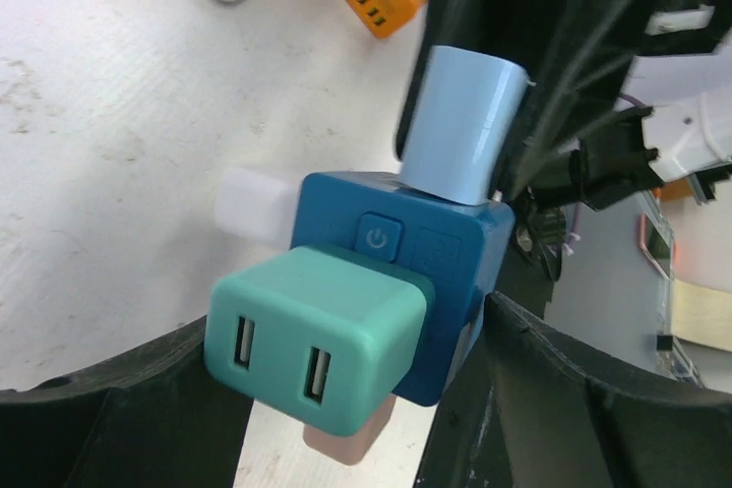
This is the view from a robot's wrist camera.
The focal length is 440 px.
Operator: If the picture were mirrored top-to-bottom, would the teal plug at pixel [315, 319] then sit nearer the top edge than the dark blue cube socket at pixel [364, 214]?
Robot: yes
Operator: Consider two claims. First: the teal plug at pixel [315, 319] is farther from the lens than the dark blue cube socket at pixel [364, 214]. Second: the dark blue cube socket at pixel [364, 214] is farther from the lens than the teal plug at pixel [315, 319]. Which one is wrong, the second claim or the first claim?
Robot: the first claim
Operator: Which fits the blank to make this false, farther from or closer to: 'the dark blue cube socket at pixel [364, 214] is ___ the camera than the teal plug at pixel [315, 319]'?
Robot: closer to
